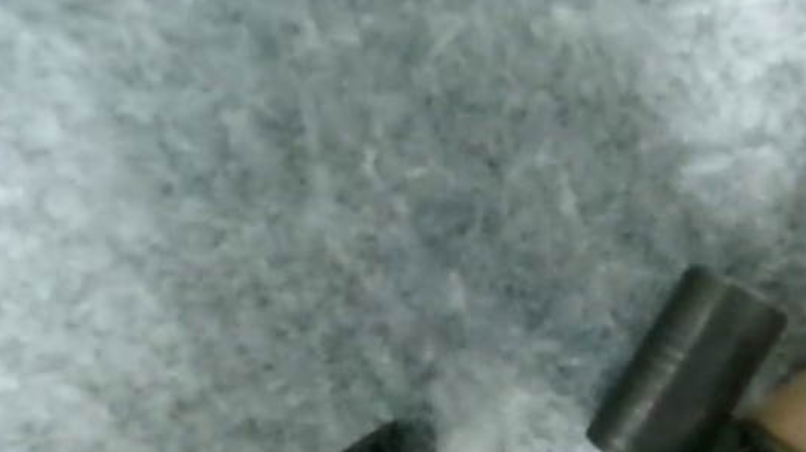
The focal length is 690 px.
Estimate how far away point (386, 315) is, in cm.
11.4
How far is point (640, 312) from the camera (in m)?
0.117
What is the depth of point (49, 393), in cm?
11.2
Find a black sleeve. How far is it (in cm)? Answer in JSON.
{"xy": [687, 376], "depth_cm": 10.8}
